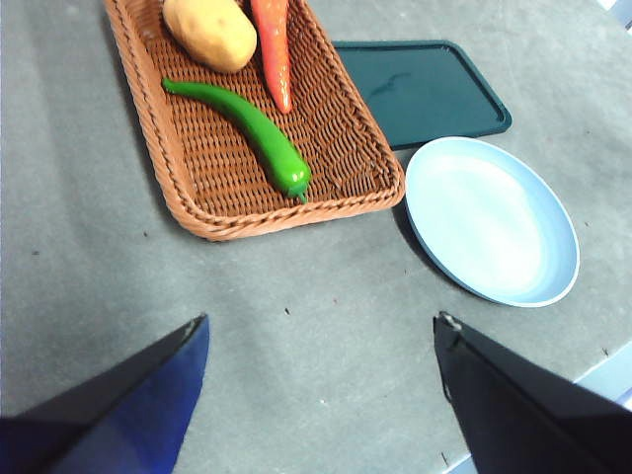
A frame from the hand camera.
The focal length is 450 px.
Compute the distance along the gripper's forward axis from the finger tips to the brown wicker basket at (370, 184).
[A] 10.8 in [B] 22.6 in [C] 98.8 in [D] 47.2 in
[A]

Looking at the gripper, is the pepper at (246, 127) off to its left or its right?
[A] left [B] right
[A]

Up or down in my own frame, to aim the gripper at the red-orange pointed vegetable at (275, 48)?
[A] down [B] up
[B]

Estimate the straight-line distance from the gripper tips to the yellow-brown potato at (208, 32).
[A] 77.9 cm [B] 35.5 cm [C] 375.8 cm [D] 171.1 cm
[B]

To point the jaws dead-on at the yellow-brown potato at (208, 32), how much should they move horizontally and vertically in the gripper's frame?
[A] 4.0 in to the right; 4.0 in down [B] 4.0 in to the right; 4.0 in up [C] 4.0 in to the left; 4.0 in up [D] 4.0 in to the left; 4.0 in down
[C]

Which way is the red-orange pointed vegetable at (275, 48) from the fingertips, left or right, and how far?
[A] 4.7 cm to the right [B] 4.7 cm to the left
[B]

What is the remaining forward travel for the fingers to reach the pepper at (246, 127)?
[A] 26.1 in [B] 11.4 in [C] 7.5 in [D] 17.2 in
[B]

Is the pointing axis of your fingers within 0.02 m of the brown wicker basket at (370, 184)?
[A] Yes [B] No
[B]

